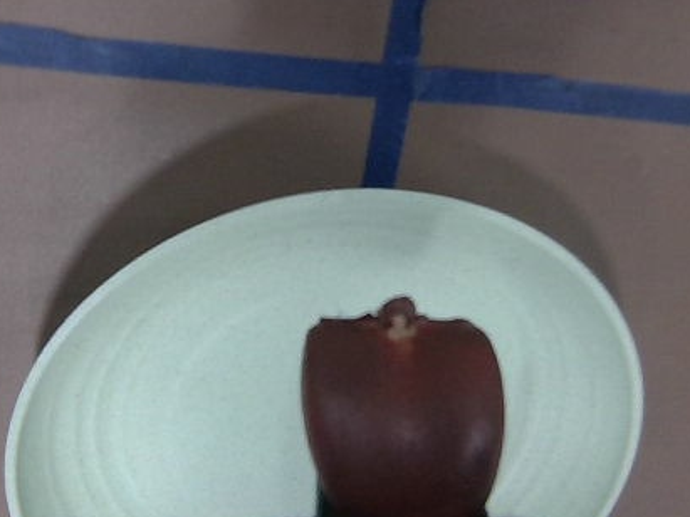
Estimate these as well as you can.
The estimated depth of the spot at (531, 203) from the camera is 9.4 in.
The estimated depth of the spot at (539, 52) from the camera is 8.4 in.
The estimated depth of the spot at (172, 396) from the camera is 9.8 in.
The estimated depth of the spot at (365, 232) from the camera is 9.0 in.
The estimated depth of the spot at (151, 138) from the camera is 8.2 in.
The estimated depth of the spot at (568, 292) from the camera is 9.3 in.
